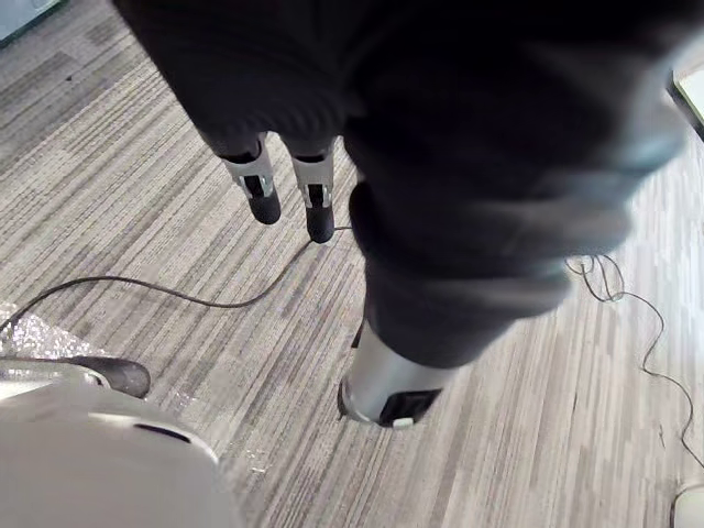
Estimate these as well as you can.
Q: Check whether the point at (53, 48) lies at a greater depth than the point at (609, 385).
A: no
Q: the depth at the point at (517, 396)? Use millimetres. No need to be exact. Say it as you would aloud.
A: nine hundred nineteen millimetres
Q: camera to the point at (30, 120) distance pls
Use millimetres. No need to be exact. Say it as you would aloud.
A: five hundred twenty-five millimetres
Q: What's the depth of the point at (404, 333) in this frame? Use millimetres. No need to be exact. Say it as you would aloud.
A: eighty-four millimetres
